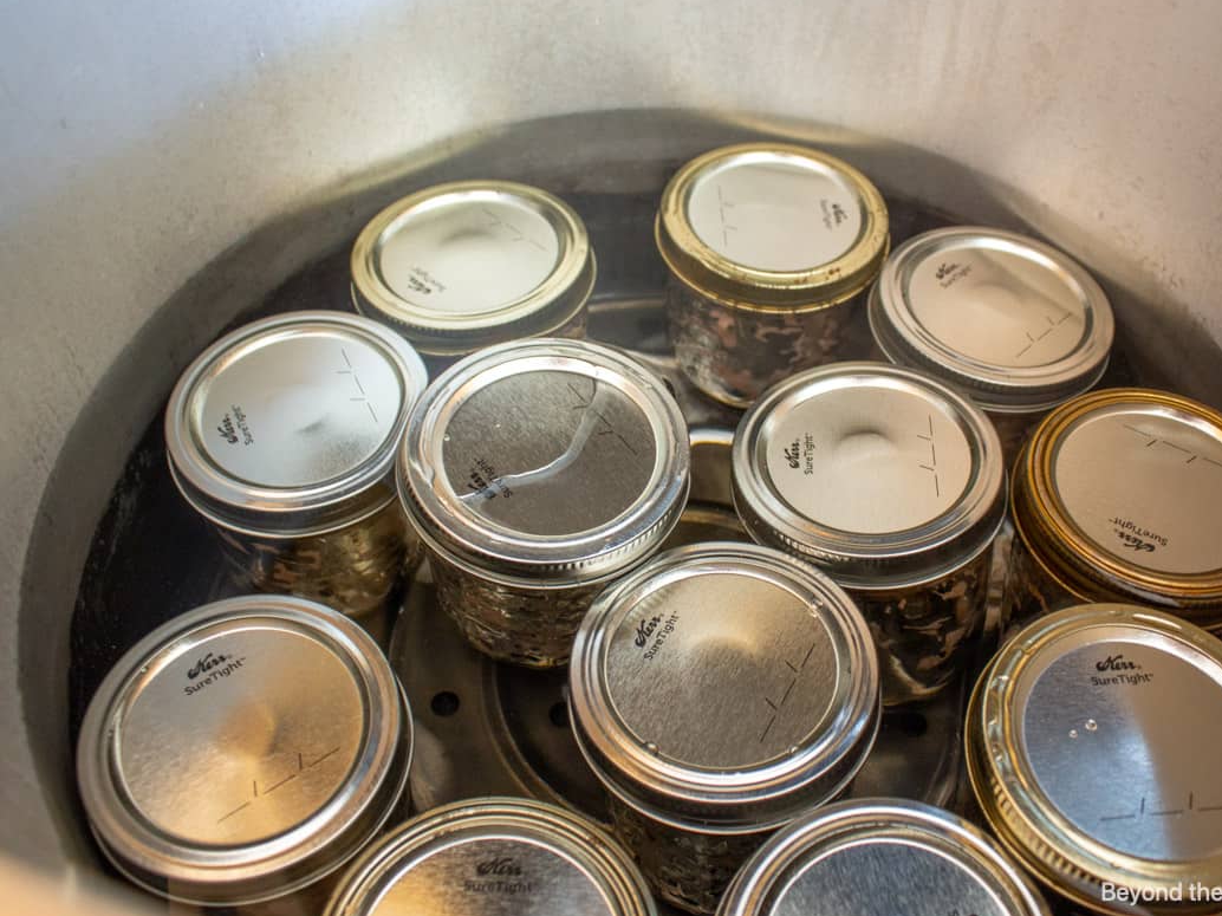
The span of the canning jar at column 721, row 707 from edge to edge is 8 centimetres.
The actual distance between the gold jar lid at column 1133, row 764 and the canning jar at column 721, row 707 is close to 9 centimetres.
